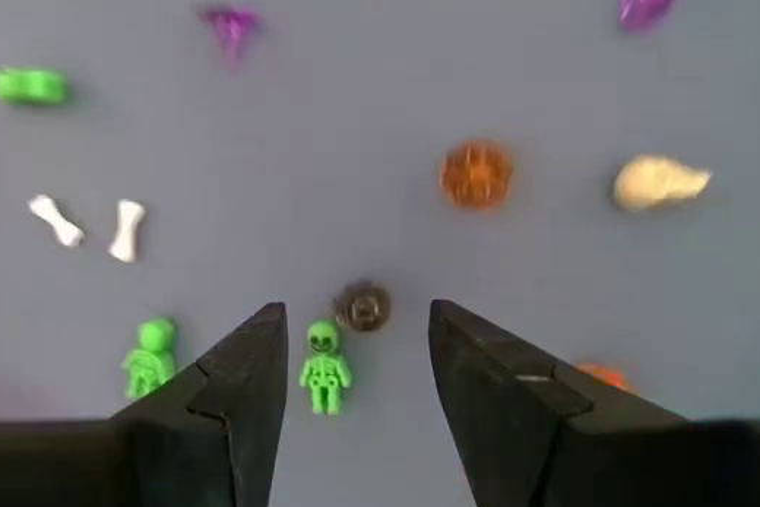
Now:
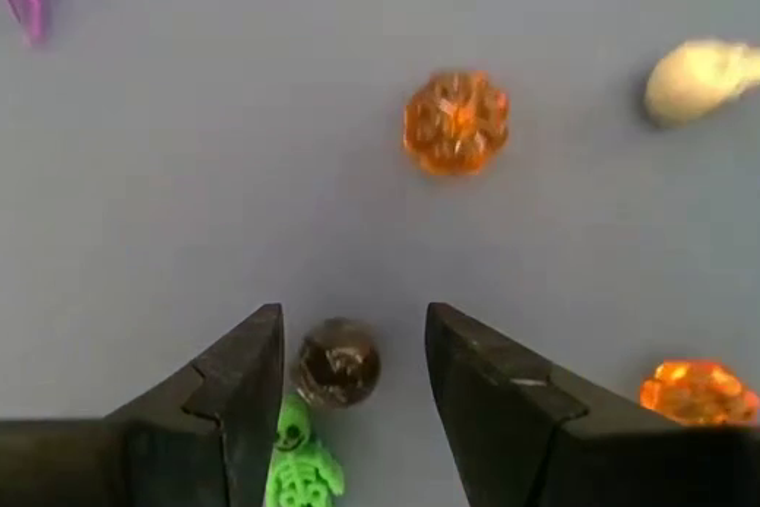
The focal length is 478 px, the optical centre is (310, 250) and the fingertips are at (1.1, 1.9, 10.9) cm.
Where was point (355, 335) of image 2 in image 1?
[377, 290]
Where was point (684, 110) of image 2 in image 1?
[633, 202]
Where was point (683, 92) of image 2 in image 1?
[633, 191]
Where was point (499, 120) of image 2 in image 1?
[505, 178]
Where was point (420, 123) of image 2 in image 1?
[452, 171]
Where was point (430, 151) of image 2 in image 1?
[454, 190]
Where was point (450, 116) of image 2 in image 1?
[472, 171]
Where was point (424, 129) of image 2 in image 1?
[454, 176]
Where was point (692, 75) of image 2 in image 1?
[641, 181]
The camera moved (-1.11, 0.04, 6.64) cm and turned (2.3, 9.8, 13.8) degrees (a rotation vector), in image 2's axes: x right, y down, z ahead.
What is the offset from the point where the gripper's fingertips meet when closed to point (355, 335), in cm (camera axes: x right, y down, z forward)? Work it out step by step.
Match in image 1: (377, 290)
Lens distortion: small
Corrected for the turn = (377, 290) rotated by (-2.3, -9.8, -13.8) degrees = (306, 301)
Disparity in x = 306 - 355 = -49 px
Pixels from centre = 306 - 310 = -4 px
Depth = (focal length * move right - pixels from centre * move ahead) / disparity = (478 * (-1.11) - (-4) * 6.64) / (-49) = (-530.58 - (-26.56)) / (-49) = -504.02 / (-49) = 10.3 cm
Right of the camera = (x - centre x) * depth / focal length = (355 - 310) * 10.3 / 478 = 1.0 cm
Down from the camera = (y - centre y) * depth / focal length = (335 - 250) * 10.3 / 478 = 1.8 cm
From the fingertips = (right, down, depth) - fingertips = (1.0, 1.8, 10.3) - (1.1, 1.9, 10.9) = (-0.1, -0.1, -0.6) cm
Between the fingers? yes
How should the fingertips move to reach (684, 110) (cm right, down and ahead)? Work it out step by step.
Match in image 1: (633, 202)
Lens distortion: small
Corrected for the turn = (633, 202) rotated by (-2.3, -9.8, -13.8) degrees = (509, 165)
Disparity in x = 509 - 684 = -175 px
Pixels from centre = 509 - 310 = 199 px
Depth = (focal length * move right - pixels from centre * move ahead) / disparity = (478 * (-1.11) - 199 * 6.64) / (-175) = (-530.58 - 1321.36) / (-175) = -1851.94 / (-175) = 10.6 cm
Right of the camera = (x - centre x) * depth / focal length = (684 - 310) * 10.6 / 478 = 8.3 cm
Down from the camera = (y - centre y) * depth / focal length = (110 - 250) * 10.6 / 478 = -3.1 cm
From the fingertips = (right, down, depth) - fingertips = (8.3, -3.1, 10.6) - (1.1, 1.9, 10.9) = (7.2, -5.0, -0.3) cm
Between the fingers? no
